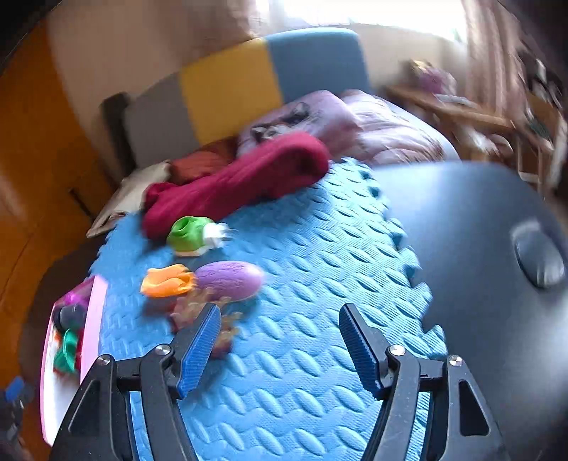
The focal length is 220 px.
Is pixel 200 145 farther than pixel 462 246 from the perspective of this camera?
Yes

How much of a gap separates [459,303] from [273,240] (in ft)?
0.717

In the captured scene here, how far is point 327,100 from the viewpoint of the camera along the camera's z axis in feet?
1.685

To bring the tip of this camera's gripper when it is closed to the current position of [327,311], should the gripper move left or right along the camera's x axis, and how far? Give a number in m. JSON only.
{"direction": "right", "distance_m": 0.042}

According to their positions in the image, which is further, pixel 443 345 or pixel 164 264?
pixel 164 264

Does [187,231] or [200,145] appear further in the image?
[200,145]

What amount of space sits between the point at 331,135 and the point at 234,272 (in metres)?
0.401

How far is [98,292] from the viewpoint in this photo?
25.2cm

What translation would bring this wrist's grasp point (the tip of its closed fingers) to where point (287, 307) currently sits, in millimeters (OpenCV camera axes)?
(7, 19, 68)

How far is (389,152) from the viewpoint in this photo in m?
0.371

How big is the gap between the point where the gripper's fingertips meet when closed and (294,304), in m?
0.072

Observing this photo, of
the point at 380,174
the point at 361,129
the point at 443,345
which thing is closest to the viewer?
the point at 443,345

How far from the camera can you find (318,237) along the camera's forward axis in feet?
0.805

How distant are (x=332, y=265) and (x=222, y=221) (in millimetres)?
176

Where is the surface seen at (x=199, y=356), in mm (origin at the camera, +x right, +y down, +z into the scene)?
(-34, 47, 81)

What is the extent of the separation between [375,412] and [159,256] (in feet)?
1.078

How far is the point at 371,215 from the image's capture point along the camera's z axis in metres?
0.249

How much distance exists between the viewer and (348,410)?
124 mm

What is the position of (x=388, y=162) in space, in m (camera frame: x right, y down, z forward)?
(0.214, -0.168, 0.366)

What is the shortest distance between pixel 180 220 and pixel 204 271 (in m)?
0.092

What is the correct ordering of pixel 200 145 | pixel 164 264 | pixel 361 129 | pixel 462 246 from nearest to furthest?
pixel 462 246 < pixel 164 264 < pixel 361 129 < pixel 200 145

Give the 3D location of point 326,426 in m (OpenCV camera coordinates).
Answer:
(0.036, 0.133, 0.119)

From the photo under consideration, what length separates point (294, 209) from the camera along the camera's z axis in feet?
0.949

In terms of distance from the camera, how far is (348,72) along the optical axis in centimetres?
61.1

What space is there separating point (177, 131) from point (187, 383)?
3.231 ft

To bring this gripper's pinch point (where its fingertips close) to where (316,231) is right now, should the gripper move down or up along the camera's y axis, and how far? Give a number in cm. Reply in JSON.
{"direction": "up", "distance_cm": 5.5}

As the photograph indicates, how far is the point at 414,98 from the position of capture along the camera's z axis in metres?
0.600
